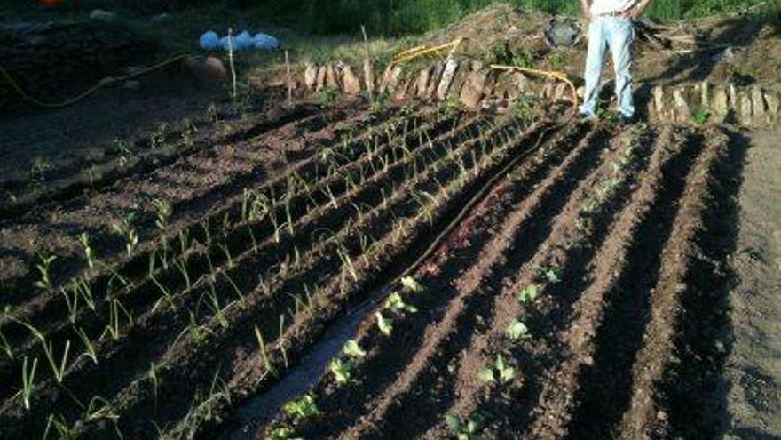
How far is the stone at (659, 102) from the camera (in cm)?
810.2
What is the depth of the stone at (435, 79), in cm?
900.0
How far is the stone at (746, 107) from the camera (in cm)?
781.2
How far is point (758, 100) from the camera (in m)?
7.80
